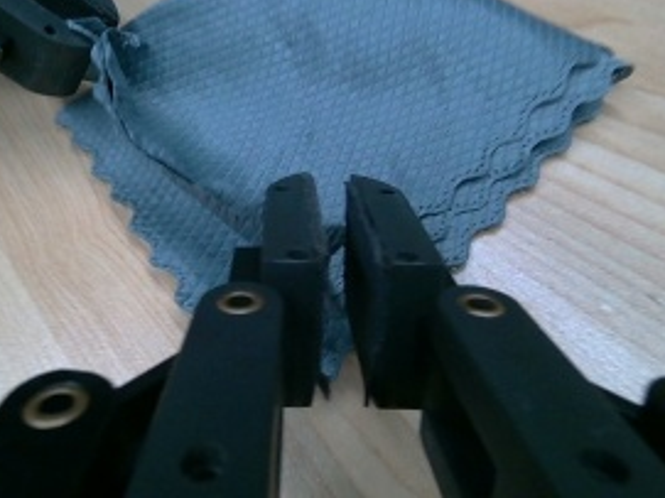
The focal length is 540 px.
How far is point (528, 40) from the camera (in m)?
0.146
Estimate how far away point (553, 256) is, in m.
0.121
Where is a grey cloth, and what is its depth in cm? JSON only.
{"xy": [332, 62], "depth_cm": 15.3}
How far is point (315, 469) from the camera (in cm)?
10.6
